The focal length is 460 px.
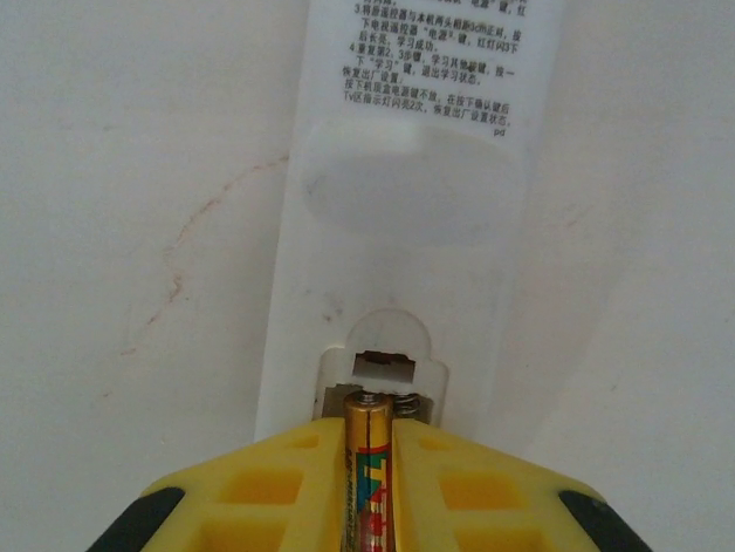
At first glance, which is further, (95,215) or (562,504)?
(95,215)

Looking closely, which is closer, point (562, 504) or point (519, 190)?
point (562, 504)

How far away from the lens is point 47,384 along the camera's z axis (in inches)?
4.19

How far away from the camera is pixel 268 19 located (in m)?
0.10

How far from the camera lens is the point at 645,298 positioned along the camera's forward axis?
4.35 inches

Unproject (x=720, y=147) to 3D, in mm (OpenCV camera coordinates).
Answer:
(82, -30, 107)

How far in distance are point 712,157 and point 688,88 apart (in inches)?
0.66

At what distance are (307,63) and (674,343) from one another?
107 millimetres

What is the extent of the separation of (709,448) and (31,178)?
0.17 metres

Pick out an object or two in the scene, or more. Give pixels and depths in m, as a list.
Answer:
- white remote (424, 170): 0.086 m

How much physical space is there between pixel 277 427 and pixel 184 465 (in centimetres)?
3.5

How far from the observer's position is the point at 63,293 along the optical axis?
10.4 centimetres

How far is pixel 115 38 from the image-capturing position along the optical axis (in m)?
0.10

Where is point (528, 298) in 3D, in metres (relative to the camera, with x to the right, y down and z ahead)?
(0.038, 0.005, 0.109)

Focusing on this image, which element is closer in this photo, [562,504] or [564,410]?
[562,504]

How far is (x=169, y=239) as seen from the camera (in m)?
0.10

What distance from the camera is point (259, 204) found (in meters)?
0.10

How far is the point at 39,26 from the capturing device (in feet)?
0.32
